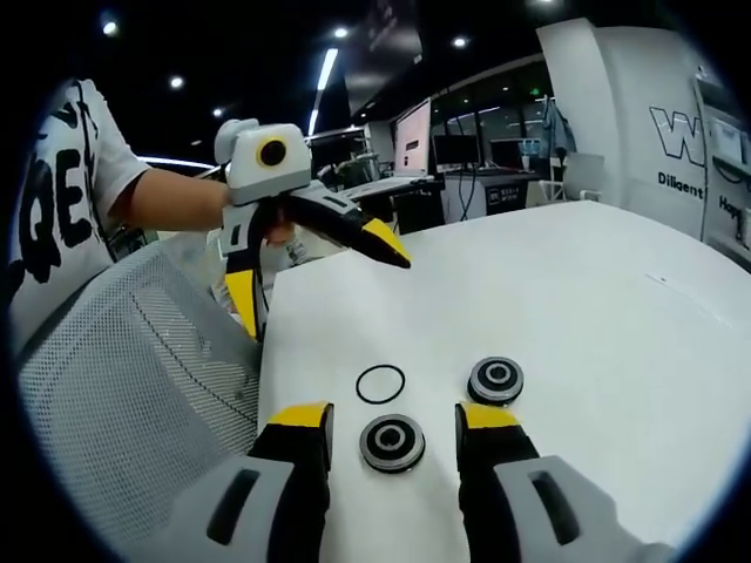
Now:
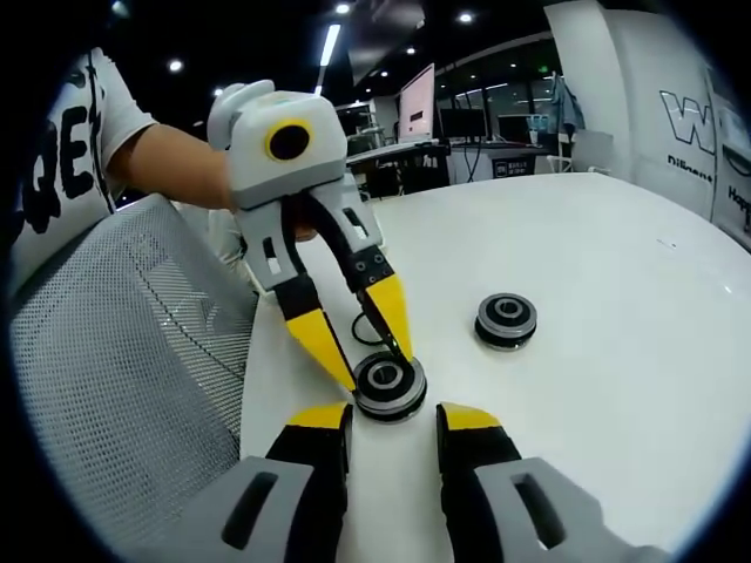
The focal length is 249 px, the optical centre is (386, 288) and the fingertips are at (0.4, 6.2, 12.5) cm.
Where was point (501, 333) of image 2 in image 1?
[491, 397]
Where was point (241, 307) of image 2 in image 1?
[247, 357]
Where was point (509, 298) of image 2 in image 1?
[499, 362]
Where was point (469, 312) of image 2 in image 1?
[463, 372]
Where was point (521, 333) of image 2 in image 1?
[509, 396]
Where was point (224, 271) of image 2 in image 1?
[227, 319]
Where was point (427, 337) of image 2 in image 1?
[423, 389]
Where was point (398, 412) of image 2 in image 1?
[400, 467]
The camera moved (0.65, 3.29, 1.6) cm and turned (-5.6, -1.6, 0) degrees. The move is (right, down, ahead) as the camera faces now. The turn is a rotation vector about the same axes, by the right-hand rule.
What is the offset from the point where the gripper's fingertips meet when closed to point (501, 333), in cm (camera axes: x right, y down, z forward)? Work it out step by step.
In image 1: (491, 397)
Lens distortion: too large to triangulate
Estimated depth ≈ 14.1 cm
Right of the camera ≈ 7.1 cm
Down from the camera ≈ 2.8 cm
Offset = (right, down, depth) - fingertips = (7.1, 2.8, 14.1) - (0.4, 6.2, 12.5) = (6.7, -3.4, 1.6) cm
Would the fingertips close on that exact spot? no
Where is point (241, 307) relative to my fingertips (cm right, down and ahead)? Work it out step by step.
In image 1: (247, 357)
Lens distortion: too large to triangulate
Estimated depth ≈ 24.2 cm
Right of the camera ≈ -16.1 cm
Down from the camera ≈ 2.1 cm
Offset = (right, down, depth) - fingertips = (-16.1, 2.1, 24.2) - (0.4, 6.2, 12.5) = (-16.5, -4.1, 11.7) cm
Would the fingertips close on that exact spot? no
